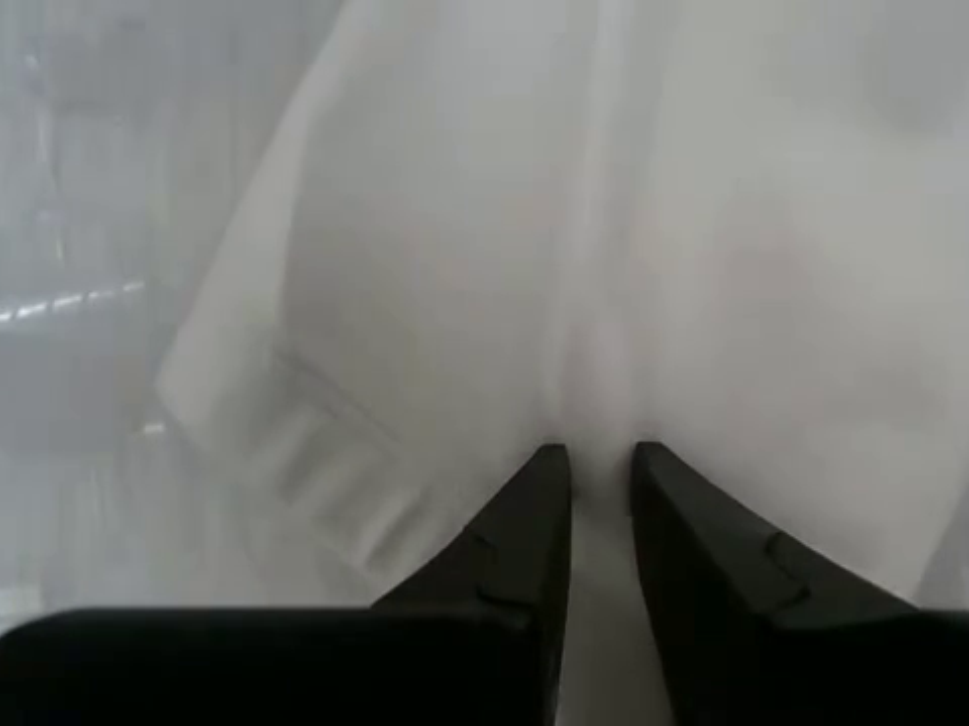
In camera terms, does the TCP go up or down to point at the white garment @ <592, 396>?
Up.
How much more forward travel do the fingers need to be level with the white garment @ <592, 396> (millimetres)?
6 mm.
